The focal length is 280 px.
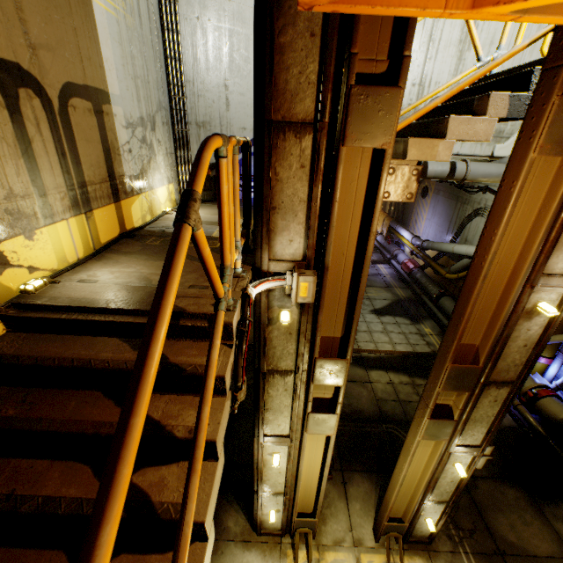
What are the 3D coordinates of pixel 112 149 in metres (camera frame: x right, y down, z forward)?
(-2.26, -1.76, 3.76)

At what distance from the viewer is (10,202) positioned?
2406 millimetres

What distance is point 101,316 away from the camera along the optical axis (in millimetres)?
2383

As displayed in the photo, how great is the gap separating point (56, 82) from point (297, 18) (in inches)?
96.5

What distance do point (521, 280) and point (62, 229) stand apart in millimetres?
5031

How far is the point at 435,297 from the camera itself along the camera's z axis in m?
14.2

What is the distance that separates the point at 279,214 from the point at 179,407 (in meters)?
2.00

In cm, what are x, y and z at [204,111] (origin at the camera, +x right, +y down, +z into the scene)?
(-161, -355, 587)

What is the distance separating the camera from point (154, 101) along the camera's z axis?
15.9 ft

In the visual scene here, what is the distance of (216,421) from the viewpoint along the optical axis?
200 centimetres

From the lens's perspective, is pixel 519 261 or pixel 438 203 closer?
pixel 519 261

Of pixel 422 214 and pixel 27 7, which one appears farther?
pixel 422 214

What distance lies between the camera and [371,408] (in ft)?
28.9

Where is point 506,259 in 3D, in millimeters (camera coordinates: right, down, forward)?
(2564, -256, 3211)

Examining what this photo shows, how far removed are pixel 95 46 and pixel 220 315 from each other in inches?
146

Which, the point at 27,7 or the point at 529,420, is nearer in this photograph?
the point at 27,7

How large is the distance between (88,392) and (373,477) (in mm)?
7293

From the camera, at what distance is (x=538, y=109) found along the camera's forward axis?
2.51 m

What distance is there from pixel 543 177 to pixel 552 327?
184cm

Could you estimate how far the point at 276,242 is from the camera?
3.09 metres

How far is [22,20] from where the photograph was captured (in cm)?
243

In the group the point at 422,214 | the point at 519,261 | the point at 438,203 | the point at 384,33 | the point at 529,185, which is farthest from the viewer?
the point at 422,214

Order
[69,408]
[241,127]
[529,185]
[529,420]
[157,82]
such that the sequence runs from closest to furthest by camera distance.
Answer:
[69,408] < [529,185] < [157,82] < [241,127] < [529,420]
